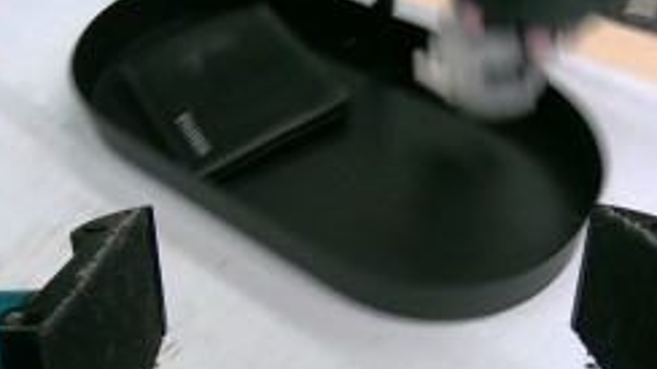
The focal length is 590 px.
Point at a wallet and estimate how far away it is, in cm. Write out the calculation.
Pixel: (224, 84)
Edges: (157, 128), (306, 48)
Apparent size = √((306 − 157)² + (128 − 48)²) = 169 px
Physical size ≈ 9.6 cm
Depth = focal length × physical size ÷ apparent size = 590 × 9.6 ÷ 169 = 33.5 cm
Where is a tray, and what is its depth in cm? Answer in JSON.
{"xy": [426, 297], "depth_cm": 23.5}
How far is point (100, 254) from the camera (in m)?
0.086
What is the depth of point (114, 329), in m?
0.088
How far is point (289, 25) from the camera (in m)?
0.369
